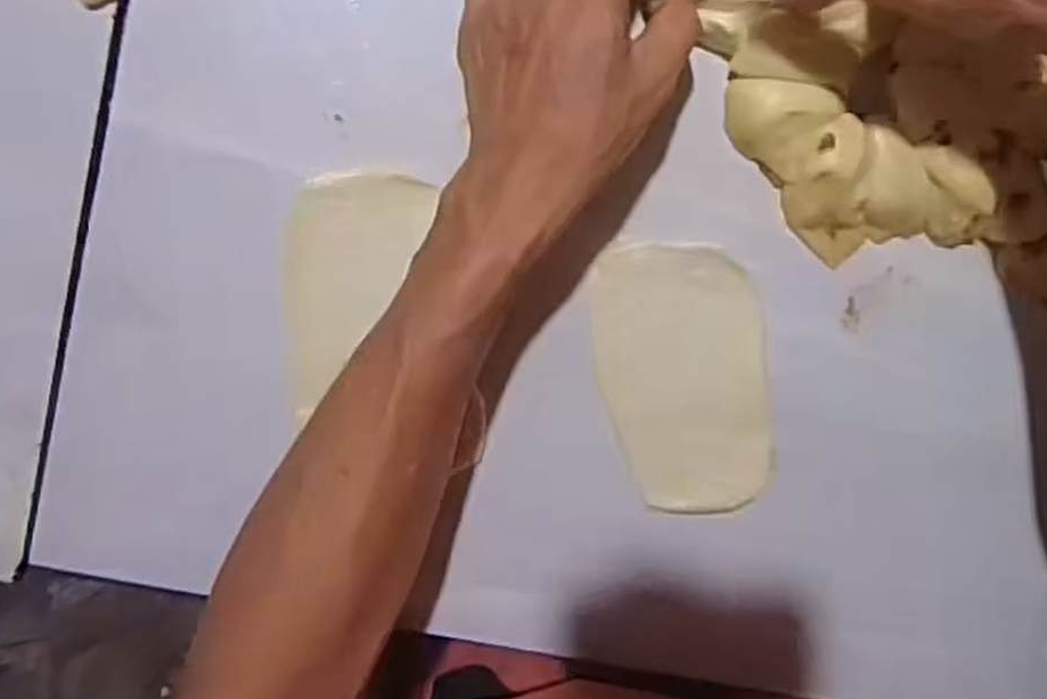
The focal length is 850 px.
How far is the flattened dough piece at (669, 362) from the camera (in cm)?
41.1
